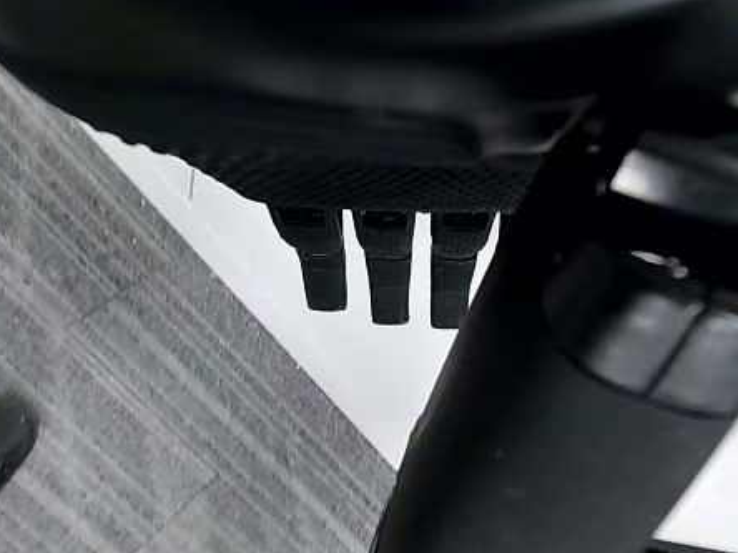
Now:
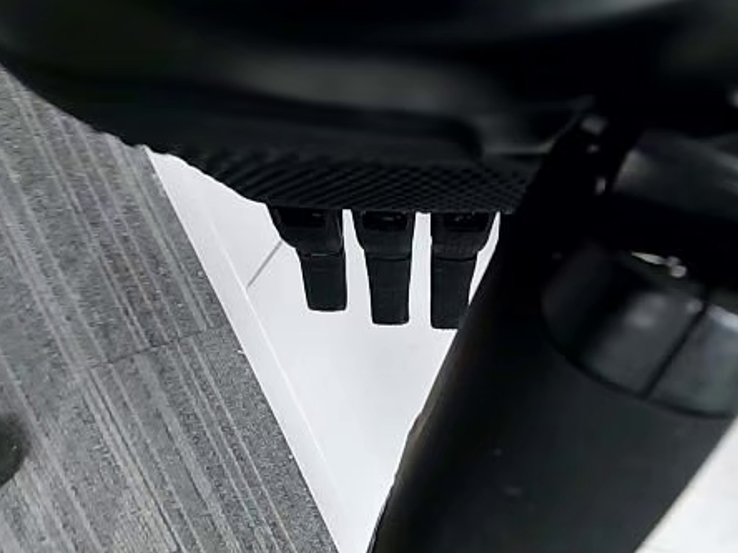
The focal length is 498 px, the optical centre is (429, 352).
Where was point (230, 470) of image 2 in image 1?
[242, 393]
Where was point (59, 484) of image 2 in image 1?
[80, 442]
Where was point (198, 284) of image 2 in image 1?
[145, 214]
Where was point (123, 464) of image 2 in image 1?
[135, 410]
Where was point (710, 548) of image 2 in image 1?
hidden
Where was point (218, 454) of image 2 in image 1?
[225, 380]
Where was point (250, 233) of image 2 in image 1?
hidden
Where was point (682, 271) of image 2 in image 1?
on the gripper
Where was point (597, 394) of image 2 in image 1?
on the gripper
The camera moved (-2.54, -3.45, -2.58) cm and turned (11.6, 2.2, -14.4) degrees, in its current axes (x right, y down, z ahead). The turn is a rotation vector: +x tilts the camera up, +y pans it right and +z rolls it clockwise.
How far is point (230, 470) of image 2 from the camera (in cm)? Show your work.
Match in image 1: (242, 393)
Lens distortion: small
With the camera's turn undone = (242, 393) rotated by (-11.6, -2.2, 14.4) degrees = (197, 445)
Shift in x = 197 - 230 = -33 px
Pixels from centre = 197 - 429 = -232 px
Depth = (focal length × move right - pixels from centre × move ahead) / shift = (498 × (-2.54) - (-232) × (-2.58)) / (-33) = (-1264.92 - 598.56) / (-33) = -1863.48 / (-33) = 56.5 cm
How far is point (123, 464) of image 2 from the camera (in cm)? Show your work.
Match in image 1: (135, 410)
Lens distortion: small
With the camera's turn undone = (135, 410) rotated by (-11.6, -2.2, 14.4) degrees = (81, 434)
Shift in x = 81 - 123 = -42 px
Pixels from centre = 81 - 429 = -348 px
Depth = (focal length × move right - pixels from centre × move ahead) / shift = (498 × (-2.54) - (-348) × (-2.58)) / (-42) = (-1264.92 - 897.84) / (-42) = -2162.76 / (-42) = 51.5 cm
